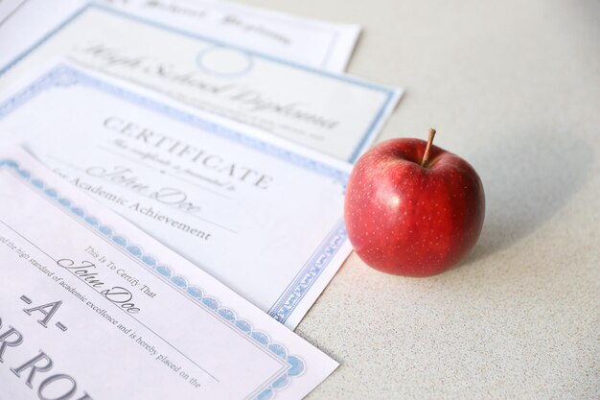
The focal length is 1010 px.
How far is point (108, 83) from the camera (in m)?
0.72
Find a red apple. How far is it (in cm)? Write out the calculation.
Location: (413, 208)
Endpoints: (346, 197), (482, 220)
Size in the image = √((482 − 346)² + (220 − 197)²) = 138 px
Actual size ≈ 7.7 cm
Distance from the camera = focal length × actual size / size in the image = 1010 × 7.7 / 138 = 56.4 cm
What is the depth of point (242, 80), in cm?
73.5
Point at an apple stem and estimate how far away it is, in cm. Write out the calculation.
Location: (427, 148)
Endpoints: (423, 166), (433, 129)
Size in the image = √((433 − 423)² + (166 − 129)²) = 38 px
Actual size ≈ 2.2 cm
Distance from the camera = focal length × actual size / size in the image = 1010 × 2.2 / 38 = 58.5 cm
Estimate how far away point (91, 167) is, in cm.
64.8
